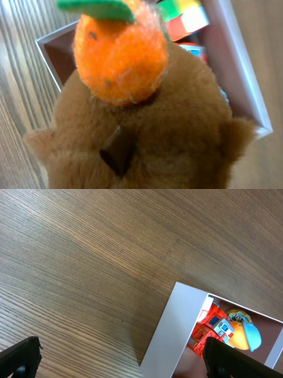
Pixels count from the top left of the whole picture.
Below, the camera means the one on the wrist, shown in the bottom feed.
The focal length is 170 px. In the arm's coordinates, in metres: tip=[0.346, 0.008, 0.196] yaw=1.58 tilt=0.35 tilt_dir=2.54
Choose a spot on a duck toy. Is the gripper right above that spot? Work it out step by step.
Duck toy: at (241, 334)
Spot straight below the gripper: (98, 283)
Gap right in the image ≈ 0.235 m
Gap up in the image ≈ -0.081 m
Image right, in the arm's axes = (cos(yaw), sin(yaw)) = (cos(1.58), sin(1.58)) = (-0.009, 1.000)
Image up, in the arm's axes = (-sin(yaw), cos(yaw)) = (-1.000, -0.009)
Move = gap right * image right + gap up * image up = 0.235 * (-0.009, 1.000) + (-0.081) * (-1.000, -0.009) = (0.079, 0.236) m
Goal = tip + move = (0.346, 0.008) + (0.079, 0.236) = (0.425, 0.244) m
Distance to move = sqrt(0.079^2 + 0.236^2) = 0.249 m
Lined up (within 0.02 m)? 0.249 >= 0.02, so no
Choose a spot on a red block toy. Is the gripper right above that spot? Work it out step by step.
Red block toy: at (212, 331)
Spot straight below the gripper: (98, 283)
Gap right in the image ≈ 0.183 m
Gap up in the image ≈ -0.075 m
Image right, in the arm's axes = (cos(yaw), sin(yaw)) = (cos(1.58), sin(1.58)) = (-0.009, 1.000)
Image up, in the arm's axes = (-sin(yaw), cos(yaw)) = (-1.000, -0.009)
Move = gap right * image right + gap up * image up = 0.183 * (-0.009, 1.000) + (-0.075) * (-1.000, -0.009) = (0.073, 0.184) m
Goal = tip + move = (0.346, 0.008) + (0.073, 0.184) = (0.419, 0.192) m
Distance to move = sqrt(0.073^2 + 0.184^2) = 0.198 m
Lined up (within 0.02 m)? 0.198 >= 0.02, so no
